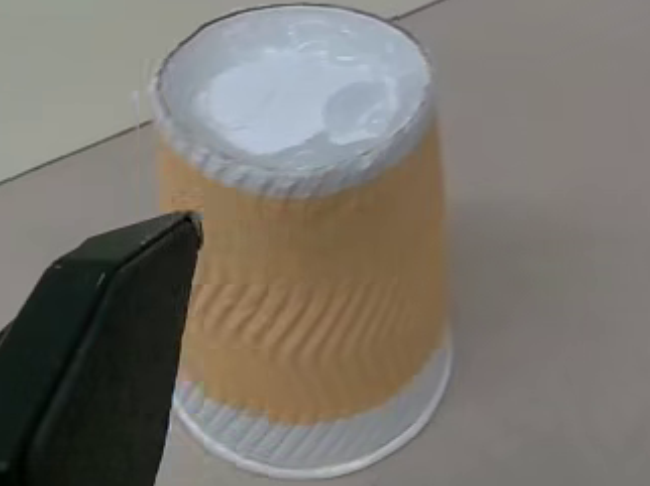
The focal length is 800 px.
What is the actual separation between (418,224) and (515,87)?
0.15m

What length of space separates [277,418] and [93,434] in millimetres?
103

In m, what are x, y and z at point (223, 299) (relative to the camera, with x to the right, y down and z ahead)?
(-0.019, 0.010, 0.153)

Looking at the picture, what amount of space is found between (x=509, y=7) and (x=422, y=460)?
20.7 centimetres

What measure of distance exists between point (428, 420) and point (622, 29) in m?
0.20

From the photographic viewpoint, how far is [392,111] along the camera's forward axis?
14.1cm

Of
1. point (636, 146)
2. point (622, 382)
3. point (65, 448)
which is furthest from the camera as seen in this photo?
point (636, 146)

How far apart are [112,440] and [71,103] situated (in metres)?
0.23

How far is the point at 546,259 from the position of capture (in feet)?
0.74

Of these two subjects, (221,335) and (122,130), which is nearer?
(221,335)

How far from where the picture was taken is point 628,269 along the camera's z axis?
0.730ft

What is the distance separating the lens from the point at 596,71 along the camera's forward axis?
11.36 inches

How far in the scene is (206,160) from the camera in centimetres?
13.4

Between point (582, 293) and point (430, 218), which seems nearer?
point (430, 218)

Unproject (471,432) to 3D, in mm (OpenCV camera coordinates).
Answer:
(35, 46, 192)

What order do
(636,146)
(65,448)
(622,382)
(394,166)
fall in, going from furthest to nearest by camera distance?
(636,146)
(622,382)
(394,166)
(65,448)

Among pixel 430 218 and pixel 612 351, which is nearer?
pixel 430 218

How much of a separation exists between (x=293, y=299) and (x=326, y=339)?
0.01 meters

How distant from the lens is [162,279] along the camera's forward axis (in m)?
0.09

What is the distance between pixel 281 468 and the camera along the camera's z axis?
0.19 m

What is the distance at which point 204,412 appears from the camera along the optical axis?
183mm

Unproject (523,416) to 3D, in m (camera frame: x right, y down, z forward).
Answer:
(0.049, 0.042, 0.194)

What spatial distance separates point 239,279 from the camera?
147 millimetres
